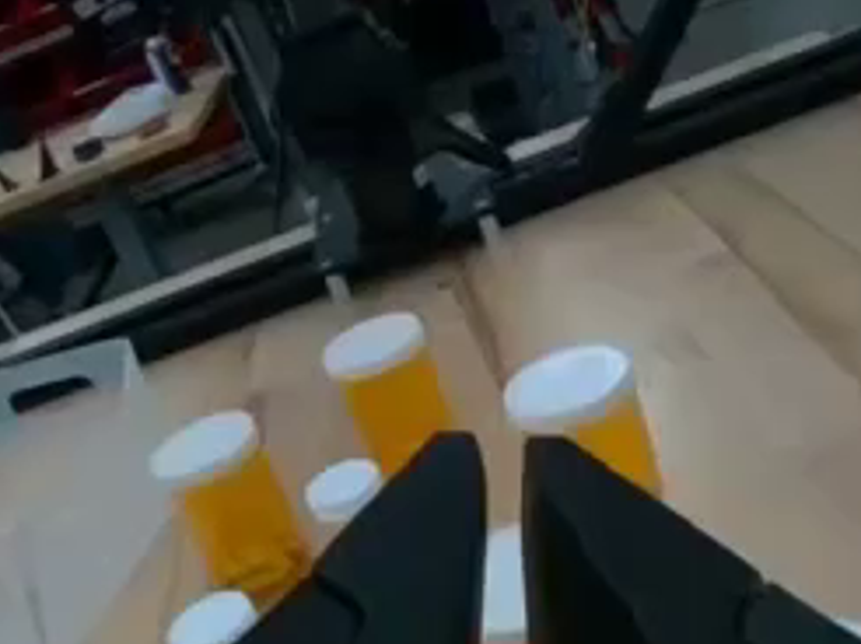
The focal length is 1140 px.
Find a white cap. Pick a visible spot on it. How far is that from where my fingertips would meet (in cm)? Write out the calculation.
Where the fingertips would meet: at (523, 501), depth ≈ 11.0 cm
White cap: at (568, 390), depth ≈ 38.5 cm
Ahead = object depth - fingertip depth = 38.5 - 11.0 = 27.5 cm
Right of the fingertips ≈ 4.1 cm
Down from the fingertips ≈ 1.0 cm
Straight-line distance = sqrt(ahead^2 + right^2 + down^2) = sqrt(27.5^2 + 4.1^2 + 1.0^2) = 27.8 cm
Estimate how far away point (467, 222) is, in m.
0.756
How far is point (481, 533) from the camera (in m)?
0.086
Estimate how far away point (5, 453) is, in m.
0.647
